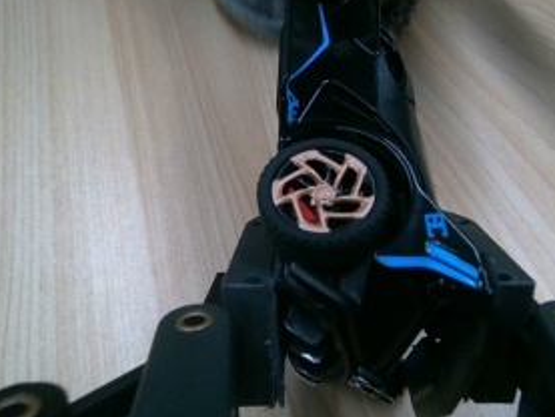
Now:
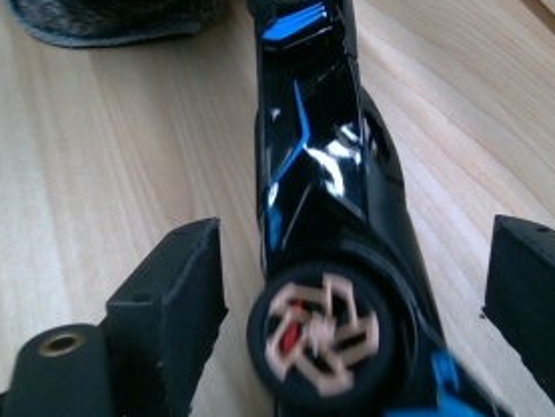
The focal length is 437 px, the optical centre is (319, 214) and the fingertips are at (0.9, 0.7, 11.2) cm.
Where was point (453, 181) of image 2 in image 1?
[552, 208]
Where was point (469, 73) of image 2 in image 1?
out of view
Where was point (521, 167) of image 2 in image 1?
out of view
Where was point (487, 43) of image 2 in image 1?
out of view
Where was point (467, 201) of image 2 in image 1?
out of view
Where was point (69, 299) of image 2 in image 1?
[156, 293]
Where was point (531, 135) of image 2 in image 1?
out of view
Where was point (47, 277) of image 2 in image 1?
[135, 267]
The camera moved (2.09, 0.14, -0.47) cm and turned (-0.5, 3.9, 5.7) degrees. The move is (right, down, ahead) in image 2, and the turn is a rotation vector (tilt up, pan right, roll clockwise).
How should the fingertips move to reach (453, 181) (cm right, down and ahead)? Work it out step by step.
Same point in image 1: (552, 208)
Lens distortion: small
Corrected for the turn = (552, 208) rotated by (0.5, -3.9, -5.7) degrees = (513, 184)
Parallax in x = 513 − 453 = 60 px
Pixels from centre = 513 − 319 = 194 px
Depth = (focal length × move right − pixels from centre × move ahead) ÷ parallax = (437 × 2.09 − 194 × (-0.47)) ÷ 60 = (913.33 − (-91.18)) ÷ 60 = 1004.51 ÷ 60 = 16.7 cm
Right of the camera = (x − centre x) × depth ÷ focal length = (453 − 319) × 16.7 ÷ 437 = 5.1 cm
Down from the camera = (y − centre y) × depth ÷ focal length = (181 − 214) × 16.7 ÷ 437 = -1.3 cm
Offset = (right, down, depth) − fingertips = (5.1, -1.3, 16.7) − (0.9, 0.7, 11.2) = (4.2, -2.0, 5.5) cm
Between the fingers? no
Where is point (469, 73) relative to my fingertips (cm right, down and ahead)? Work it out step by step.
Same point in image 1: out of view, so can't triangulate
Estimated depth ≈ 19.7 cm
Right of the camera = (x − centre x) × depth ÷ focal length = (469 − 319) × 19.7 ÷ 437 = 6.8 cm
Down from the camera = (y − centre y) × depth ÷ focal length = (73 − 214) × 19.7 ÷ 437 = -6.4 cm
Offset = (right, down, depth) − fingertips = (6.8, -6.4, 19.7) − (0.9, 0.7, 11.2) = (5.9, -7.1, 8.5) cm
Between the fingers? no
